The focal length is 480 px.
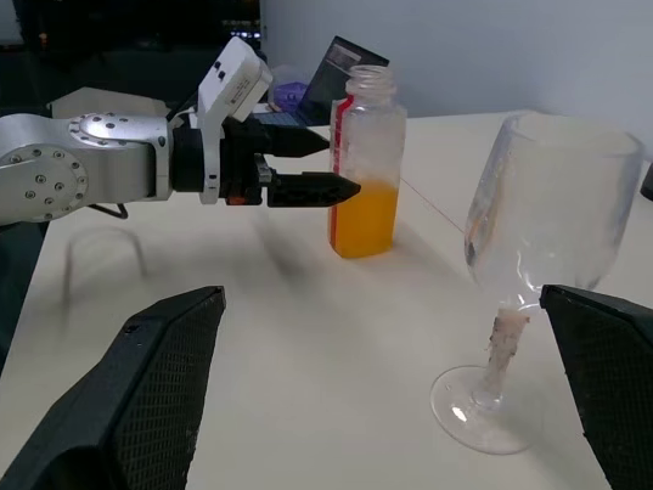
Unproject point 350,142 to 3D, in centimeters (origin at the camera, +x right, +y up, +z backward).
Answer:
(1.9, 8.1, -38.4)

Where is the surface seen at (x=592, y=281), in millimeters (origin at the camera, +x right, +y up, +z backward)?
(118, -16, -210)

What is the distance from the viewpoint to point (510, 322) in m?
0.246

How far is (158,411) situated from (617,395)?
7.2cm

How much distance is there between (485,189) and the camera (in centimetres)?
21.4

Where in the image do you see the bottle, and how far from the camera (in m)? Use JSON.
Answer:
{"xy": [370, 146], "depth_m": 0.389}

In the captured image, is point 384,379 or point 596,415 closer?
point 596,415

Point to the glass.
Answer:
[555, 193]

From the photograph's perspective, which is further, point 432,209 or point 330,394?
point 432,209

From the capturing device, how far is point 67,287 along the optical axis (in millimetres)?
369

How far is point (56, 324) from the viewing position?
33.5 cm

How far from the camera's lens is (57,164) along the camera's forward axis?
304mm

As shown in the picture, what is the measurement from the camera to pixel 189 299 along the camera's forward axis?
0.089m

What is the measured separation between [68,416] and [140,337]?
0.050 ft

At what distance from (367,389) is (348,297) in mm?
93

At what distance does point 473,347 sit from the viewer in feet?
1.094

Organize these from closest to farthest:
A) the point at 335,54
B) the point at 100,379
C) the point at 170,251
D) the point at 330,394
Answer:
the point at 100,379
the point at 330,394
the point at 170,251
the point at 335,54

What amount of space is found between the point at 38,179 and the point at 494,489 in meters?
0.321

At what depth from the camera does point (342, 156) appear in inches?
15.45
